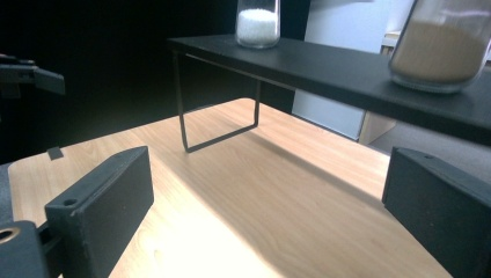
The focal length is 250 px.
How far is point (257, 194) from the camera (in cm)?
45.6
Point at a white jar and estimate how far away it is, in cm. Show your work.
Location: (258, 23)
Endpoints: (236, 24), (279, 24)
Size in the image = 279 - 236 = 43 px
True size ≈ 6.8 cm
Depth = focal length × true size / size in the image = 250 × 6.8 / 43 = 39.5 cm
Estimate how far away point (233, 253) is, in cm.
34.6
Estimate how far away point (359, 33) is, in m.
1.505
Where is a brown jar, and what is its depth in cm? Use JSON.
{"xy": [444, 49], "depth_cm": 21.4}
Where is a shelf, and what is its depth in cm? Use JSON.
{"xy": [349, 70], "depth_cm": 29.2}
